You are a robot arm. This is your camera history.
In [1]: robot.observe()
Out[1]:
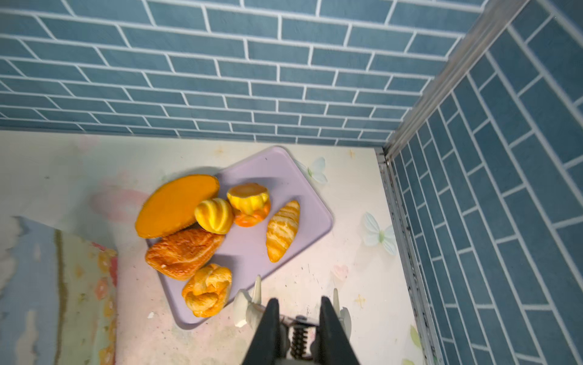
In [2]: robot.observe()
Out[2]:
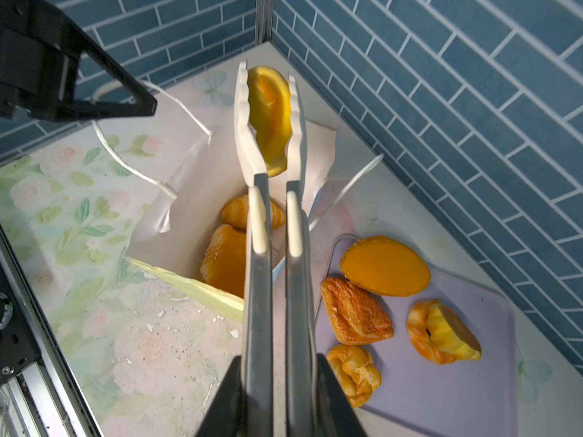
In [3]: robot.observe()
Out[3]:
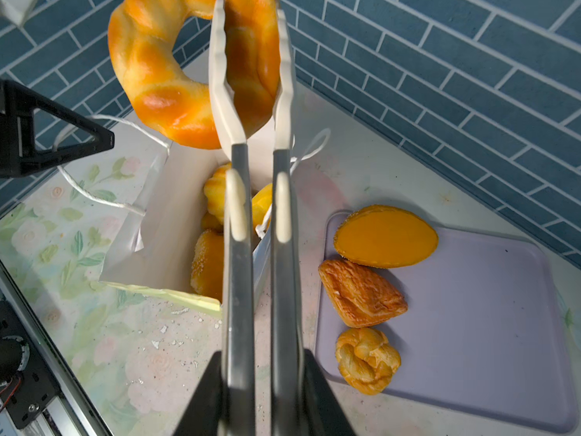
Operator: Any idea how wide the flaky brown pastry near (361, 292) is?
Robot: 0.089 m
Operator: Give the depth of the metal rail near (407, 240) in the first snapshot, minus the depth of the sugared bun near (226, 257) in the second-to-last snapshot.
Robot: 0.183 m
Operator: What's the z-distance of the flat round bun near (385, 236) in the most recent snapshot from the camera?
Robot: 0.435 m
